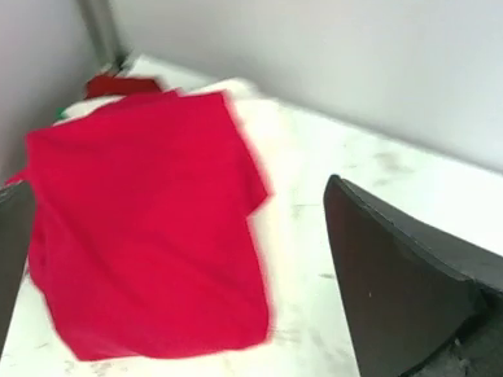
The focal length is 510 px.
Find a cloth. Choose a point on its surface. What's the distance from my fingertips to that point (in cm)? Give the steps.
Where the fingertips would meet: at (176, 194), depth ≈ 14.9 cm
Cloth: at (144, 267), depth ≈ 43.3 cm
Ahead = object depth − fingertip depth = 43.3 − 14.9 = 28.4 cm
Right of the fingertips ≈ -3.1 cm
Down from the fingertips ≈ 9.8 cm
Total distance = √(ahead² + right² + down²) = √(28.4² + (-3.1)² + 9.8²) = 30.2 cm
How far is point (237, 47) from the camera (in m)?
0.54
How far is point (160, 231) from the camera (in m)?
0.44
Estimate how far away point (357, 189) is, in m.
0.13
